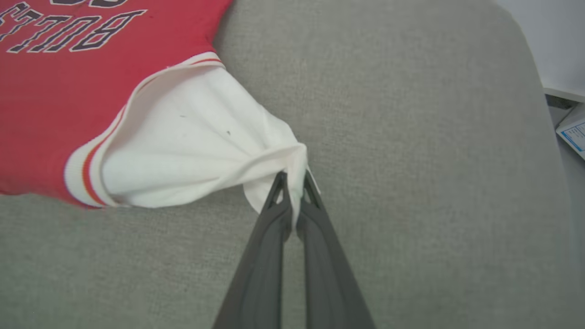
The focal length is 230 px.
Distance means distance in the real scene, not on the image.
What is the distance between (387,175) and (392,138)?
0.113ft

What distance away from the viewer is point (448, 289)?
157mm

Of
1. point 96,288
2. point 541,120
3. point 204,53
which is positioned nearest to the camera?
point 96,288

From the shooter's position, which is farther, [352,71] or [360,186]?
[352,71]

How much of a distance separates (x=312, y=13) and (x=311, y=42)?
0.04m

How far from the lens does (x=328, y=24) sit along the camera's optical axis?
9.04 inches

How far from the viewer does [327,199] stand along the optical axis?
0.540 ft

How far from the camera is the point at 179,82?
0.541 feet

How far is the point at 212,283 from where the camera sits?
14.6 cm

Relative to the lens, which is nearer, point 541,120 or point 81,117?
point 81,117

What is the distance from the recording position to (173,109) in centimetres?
15.6

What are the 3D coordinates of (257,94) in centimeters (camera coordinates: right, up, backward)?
(-2.9, 5.7, -18.9)

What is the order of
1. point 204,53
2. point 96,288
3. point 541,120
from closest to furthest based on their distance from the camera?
point 96,288 < point 204,53 < point 541,120

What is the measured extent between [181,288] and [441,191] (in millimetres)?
206

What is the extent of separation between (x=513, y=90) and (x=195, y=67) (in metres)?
0.32

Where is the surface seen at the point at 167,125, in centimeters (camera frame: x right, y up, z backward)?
(-8.5, 2.5, -15.1)

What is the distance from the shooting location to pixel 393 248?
162 millimetres

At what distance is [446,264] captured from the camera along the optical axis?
0.531ft

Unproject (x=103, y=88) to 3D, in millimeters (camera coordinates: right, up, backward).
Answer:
(-146, 57, -168)

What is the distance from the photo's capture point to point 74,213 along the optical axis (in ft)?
0.49

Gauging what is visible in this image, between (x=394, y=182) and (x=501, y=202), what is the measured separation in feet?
0.33

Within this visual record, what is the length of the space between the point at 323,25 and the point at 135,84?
18.4cm

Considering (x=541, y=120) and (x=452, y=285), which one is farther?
(x=541, y=120)
